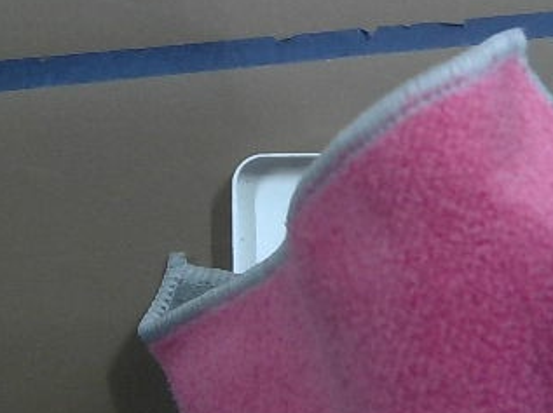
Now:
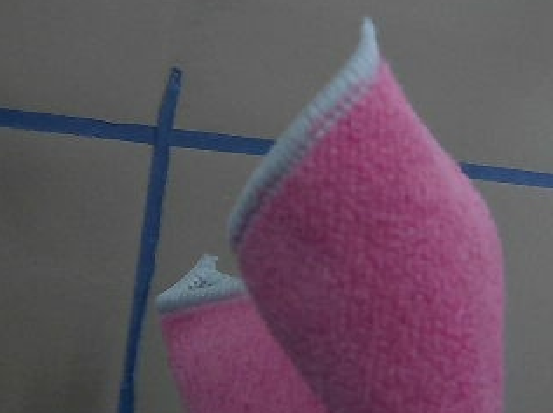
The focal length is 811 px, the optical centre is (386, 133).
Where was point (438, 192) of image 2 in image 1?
moved
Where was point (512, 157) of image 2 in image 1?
out of view
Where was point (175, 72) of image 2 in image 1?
out of view
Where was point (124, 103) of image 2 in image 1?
out of view
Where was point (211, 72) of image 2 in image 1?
out of view
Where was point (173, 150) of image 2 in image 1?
out of view
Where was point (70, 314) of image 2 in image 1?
out of view
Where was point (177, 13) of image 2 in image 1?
out of view
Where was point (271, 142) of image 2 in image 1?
out of view
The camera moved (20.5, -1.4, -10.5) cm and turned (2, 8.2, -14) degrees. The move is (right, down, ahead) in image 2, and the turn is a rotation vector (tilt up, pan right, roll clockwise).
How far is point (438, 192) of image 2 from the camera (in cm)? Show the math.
In image 1: it moved, so can't triangulate
Depth by eye ≈ 14.5 cm
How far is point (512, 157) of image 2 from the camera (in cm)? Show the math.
In image 1: out of view, so can't triangulate
Depth by eye ≈ 53.3 cm
